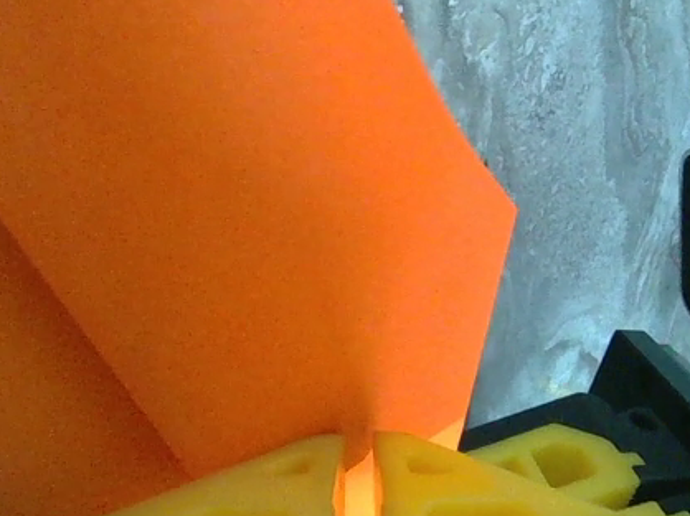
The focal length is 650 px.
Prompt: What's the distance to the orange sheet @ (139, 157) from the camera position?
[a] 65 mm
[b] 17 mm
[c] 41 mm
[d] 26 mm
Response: a

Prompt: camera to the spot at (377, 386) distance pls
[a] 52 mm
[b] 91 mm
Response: b

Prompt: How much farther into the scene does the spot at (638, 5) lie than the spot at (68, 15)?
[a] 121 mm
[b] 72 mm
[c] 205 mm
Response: a

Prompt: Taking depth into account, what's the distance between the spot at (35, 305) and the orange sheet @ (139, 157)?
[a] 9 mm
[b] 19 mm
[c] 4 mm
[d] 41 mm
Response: b

